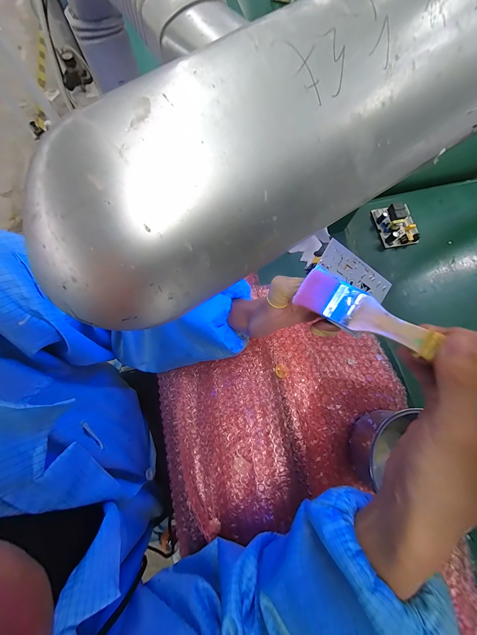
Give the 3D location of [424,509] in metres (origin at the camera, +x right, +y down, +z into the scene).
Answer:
(0.111, 0.115, 0.139)

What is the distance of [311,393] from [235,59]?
1.070ft

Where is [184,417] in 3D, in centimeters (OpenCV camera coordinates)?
(-7.6, 14.2, 32.7)

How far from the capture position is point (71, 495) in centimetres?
19.4

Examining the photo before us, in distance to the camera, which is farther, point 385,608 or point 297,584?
point 297,584

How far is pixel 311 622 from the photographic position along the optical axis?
16.9cm

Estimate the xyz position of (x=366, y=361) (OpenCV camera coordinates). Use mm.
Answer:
(186, 64, 335)

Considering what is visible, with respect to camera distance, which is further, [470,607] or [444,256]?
[444,256]

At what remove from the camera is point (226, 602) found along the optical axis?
20.6cm

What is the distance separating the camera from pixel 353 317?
0.570 feet

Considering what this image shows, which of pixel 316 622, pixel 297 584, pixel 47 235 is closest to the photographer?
pixel 47 235

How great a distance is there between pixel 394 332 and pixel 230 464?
26.6cm

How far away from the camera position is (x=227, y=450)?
313mm

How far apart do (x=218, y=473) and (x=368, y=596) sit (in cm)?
20.1

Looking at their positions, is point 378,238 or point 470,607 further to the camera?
point 378,238

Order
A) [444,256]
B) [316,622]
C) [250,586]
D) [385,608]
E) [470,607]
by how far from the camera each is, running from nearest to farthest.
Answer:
[385,608]
[316,622]
[250,586]
[470,607]
[444,256]

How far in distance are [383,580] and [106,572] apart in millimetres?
203

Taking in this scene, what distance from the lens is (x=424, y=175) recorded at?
462mm

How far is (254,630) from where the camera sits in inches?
7.81

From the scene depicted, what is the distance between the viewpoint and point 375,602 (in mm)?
140

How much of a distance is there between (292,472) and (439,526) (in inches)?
7.66

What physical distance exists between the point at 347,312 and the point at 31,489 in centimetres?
26.5

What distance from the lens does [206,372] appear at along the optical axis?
346 millimetres
